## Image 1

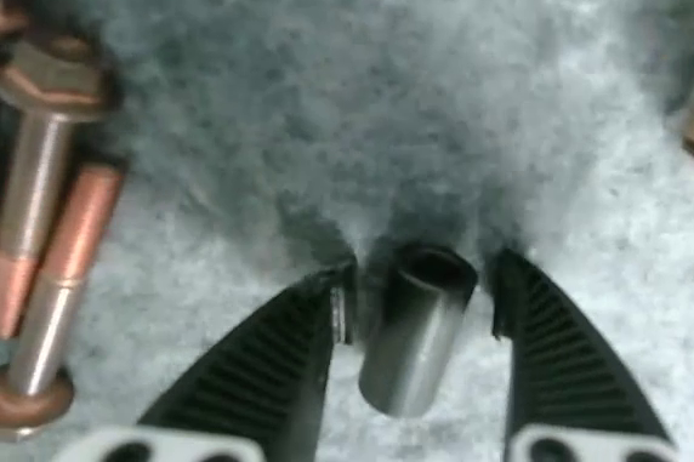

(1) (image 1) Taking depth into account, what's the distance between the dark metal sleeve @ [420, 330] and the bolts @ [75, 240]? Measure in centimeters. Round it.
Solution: That's roughly 7 centimetres.
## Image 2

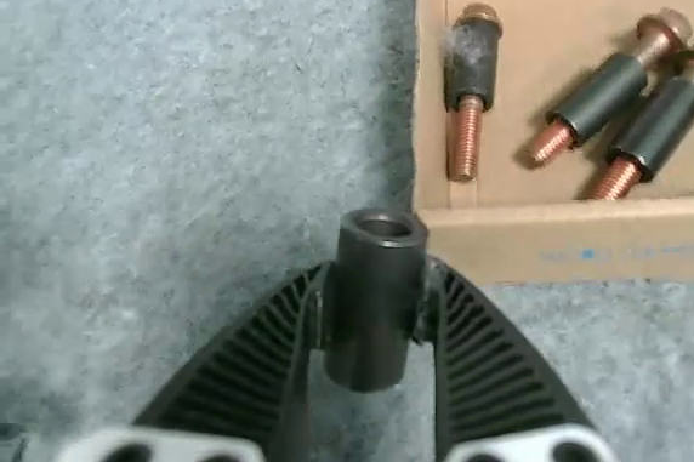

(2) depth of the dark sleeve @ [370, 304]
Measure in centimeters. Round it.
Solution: Roughly 12 centimetres from the viewpoint.
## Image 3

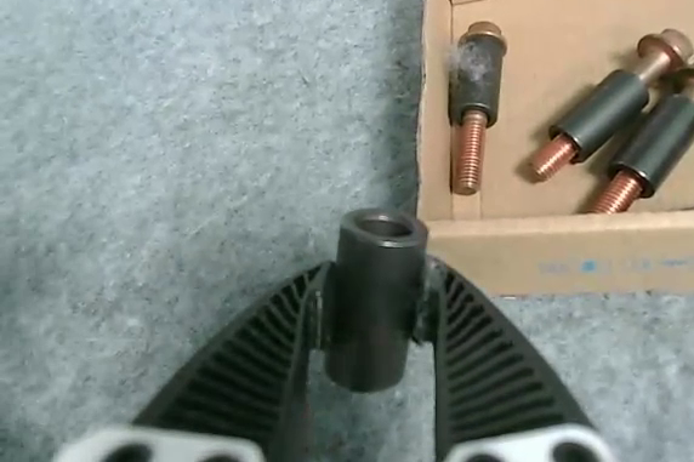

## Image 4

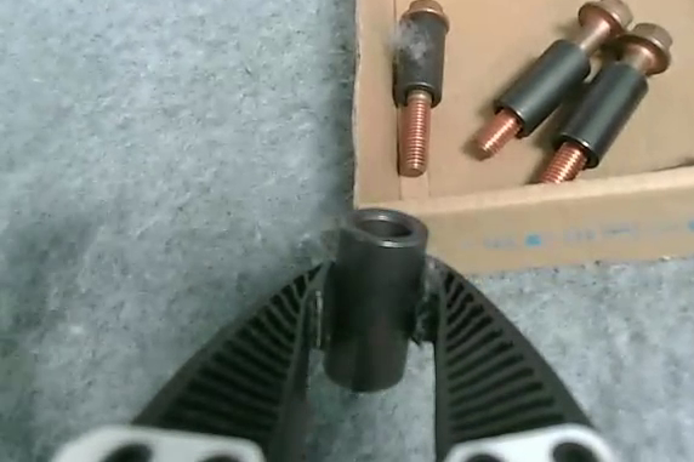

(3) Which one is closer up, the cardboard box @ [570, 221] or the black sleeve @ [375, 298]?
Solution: Looks like the black sleeve.
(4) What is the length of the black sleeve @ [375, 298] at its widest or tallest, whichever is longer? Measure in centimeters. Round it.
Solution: It's 4 centimetres long.
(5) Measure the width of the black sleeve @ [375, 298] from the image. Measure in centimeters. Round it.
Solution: Probably around 2 centimetres.
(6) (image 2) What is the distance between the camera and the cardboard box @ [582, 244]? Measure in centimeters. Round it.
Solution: It's about 15 centimetres away.
